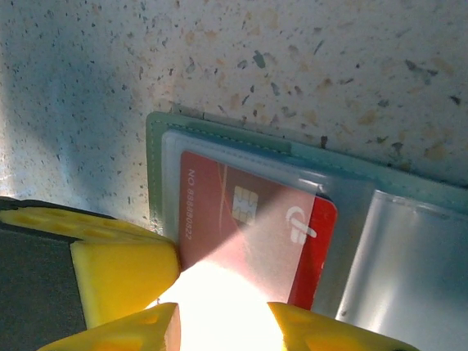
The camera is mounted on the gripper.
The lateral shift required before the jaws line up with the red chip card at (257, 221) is 1.0 cm right.
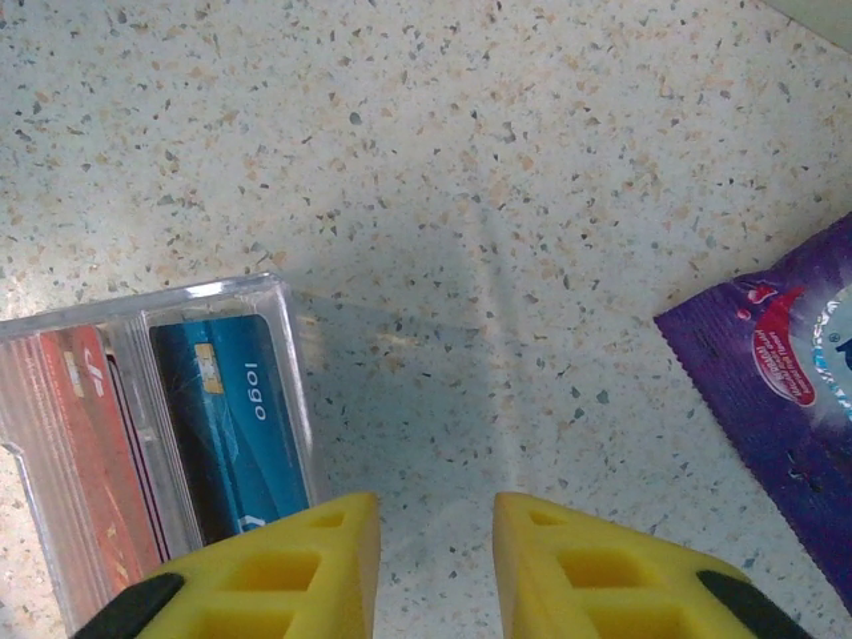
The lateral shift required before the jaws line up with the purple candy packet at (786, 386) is 10.1 cm right.
